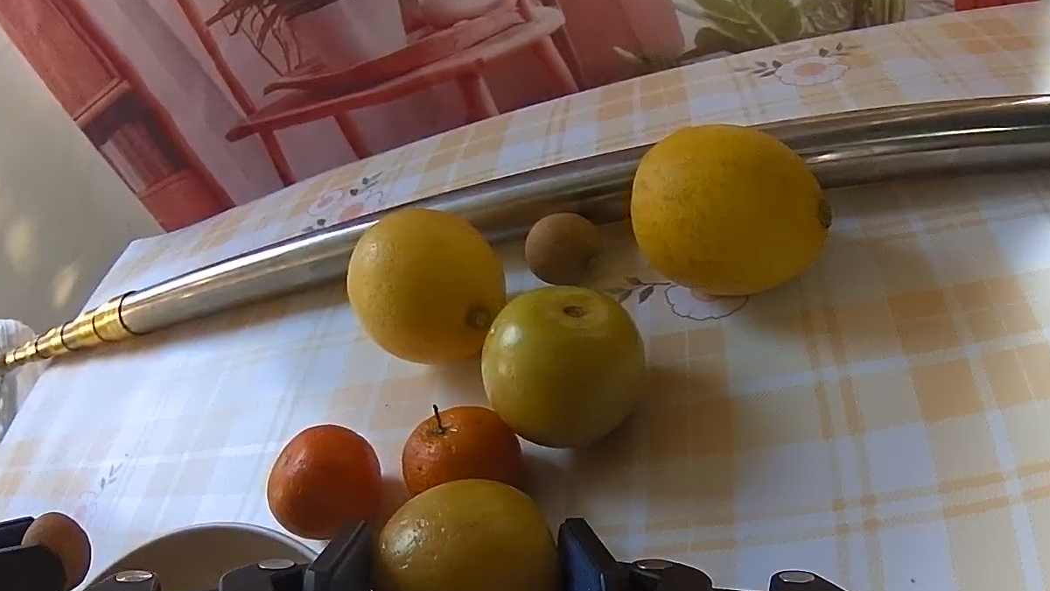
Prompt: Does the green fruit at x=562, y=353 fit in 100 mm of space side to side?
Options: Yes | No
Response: Yes

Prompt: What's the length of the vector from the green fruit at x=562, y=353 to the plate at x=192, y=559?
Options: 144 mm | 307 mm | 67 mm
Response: 144 mm

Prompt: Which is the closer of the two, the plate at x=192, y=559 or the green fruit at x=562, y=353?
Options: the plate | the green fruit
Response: the green fruit

